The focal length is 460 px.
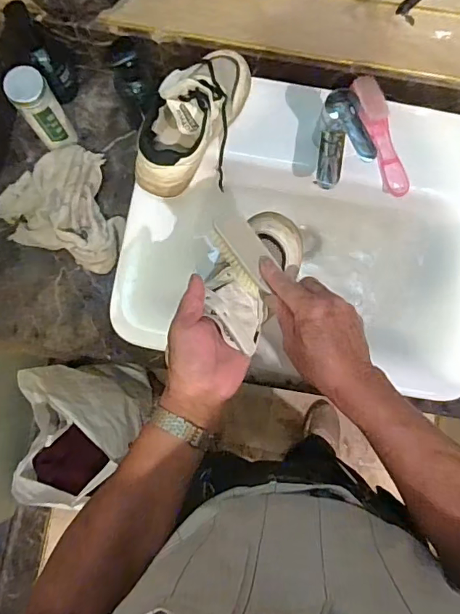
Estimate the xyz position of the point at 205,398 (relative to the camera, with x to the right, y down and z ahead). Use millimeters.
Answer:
(-24, 91, 459)

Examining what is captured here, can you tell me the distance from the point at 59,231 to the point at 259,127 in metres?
0.351

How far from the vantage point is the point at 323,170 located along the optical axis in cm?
66.1

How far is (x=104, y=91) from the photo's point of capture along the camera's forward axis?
865 millimetres

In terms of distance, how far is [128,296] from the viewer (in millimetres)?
696

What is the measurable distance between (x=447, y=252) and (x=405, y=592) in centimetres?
53.7

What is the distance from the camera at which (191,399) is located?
45.0 centimetres

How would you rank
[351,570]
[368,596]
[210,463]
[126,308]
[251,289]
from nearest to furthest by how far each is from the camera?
1. [368,596]
2. [351,570]
3. [251,289]
4. [126,308]
5. [210,463]

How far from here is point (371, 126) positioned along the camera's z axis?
2.310ft

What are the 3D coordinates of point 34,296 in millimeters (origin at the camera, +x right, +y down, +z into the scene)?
(-331, -17, 794)

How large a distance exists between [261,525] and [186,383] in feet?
0.478

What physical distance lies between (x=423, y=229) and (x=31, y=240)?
63.5cm

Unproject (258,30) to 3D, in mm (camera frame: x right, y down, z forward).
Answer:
(46, -432, 743)

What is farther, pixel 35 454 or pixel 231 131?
pixel 35 454

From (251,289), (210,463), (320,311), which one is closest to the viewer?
(320,311)

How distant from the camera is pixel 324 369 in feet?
1.470

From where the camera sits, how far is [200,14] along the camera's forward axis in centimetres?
75.9

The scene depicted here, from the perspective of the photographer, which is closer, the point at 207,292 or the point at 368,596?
the point at 368,596

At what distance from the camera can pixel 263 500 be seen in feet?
1.408

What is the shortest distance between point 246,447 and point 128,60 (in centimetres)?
109.8

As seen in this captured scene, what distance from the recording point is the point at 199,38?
0.763 metres

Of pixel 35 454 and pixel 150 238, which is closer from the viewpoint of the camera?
pixel 150 238

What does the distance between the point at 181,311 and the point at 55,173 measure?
1.509 feet
